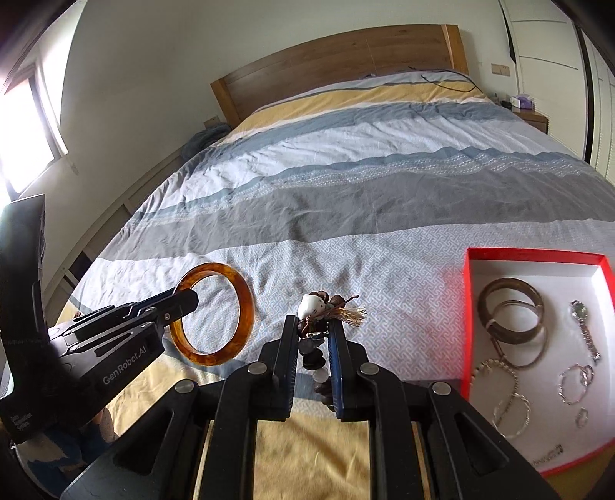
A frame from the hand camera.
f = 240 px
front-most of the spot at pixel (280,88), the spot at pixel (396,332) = spot at pixel (396,332)
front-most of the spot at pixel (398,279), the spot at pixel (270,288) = spot at pixel (398,279)
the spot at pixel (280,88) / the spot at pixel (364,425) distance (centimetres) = 182.3
